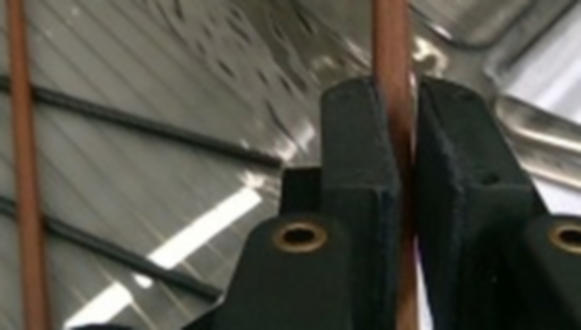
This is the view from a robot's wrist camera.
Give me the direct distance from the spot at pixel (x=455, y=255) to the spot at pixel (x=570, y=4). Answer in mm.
219 millimeters.
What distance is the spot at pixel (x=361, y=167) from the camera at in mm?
79 millimeters.
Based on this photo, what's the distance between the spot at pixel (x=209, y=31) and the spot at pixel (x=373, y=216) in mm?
179 millimeters.
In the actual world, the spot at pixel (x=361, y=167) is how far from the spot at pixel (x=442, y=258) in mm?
16 millimeters.
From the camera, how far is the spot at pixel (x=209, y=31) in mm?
242 millimeters.
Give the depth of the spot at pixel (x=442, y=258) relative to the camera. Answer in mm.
82 millimeters.
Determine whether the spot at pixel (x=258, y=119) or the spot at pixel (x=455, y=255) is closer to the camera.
The spot at pixel (x=455, y=255).
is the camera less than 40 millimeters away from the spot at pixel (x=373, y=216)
Nope.
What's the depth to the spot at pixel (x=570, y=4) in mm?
260 millimeters.
